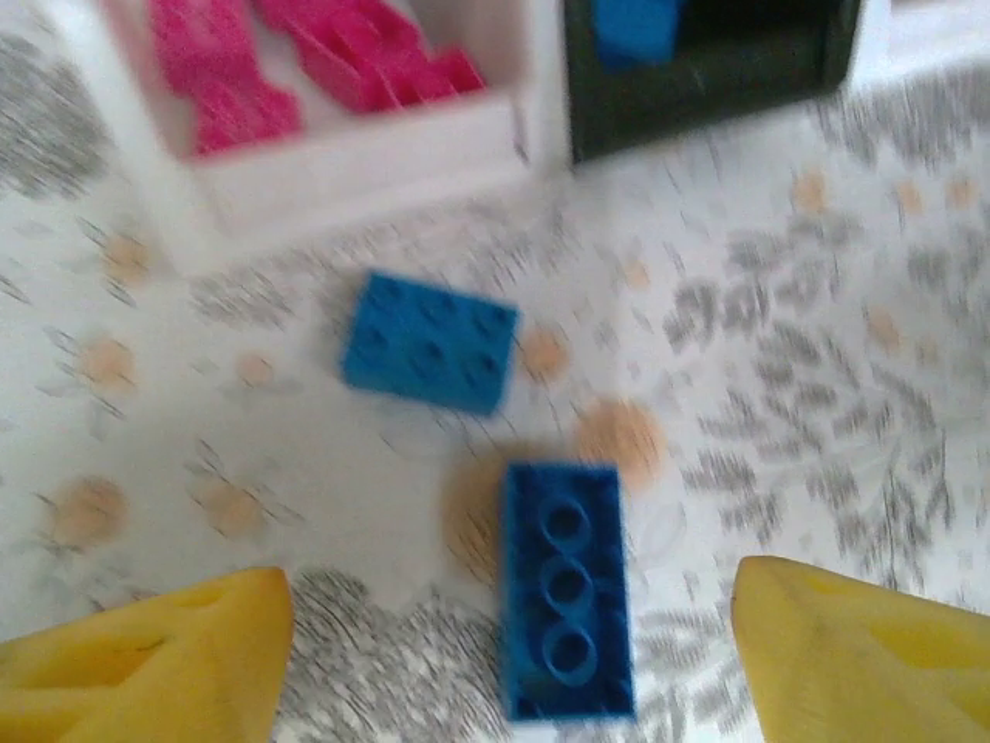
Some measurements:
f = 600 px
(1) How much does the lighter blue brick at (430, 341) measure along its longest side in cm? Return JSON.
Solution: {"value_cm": 4.9}
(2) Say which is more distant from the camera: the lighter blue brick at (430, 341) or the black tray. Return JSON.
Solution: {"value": "black tray"}
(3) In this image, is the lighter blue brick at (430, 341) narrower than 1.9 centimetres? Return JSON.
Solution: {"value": false}
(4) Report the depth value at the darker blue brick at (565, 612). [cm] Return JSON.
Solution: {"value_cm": 15.4}
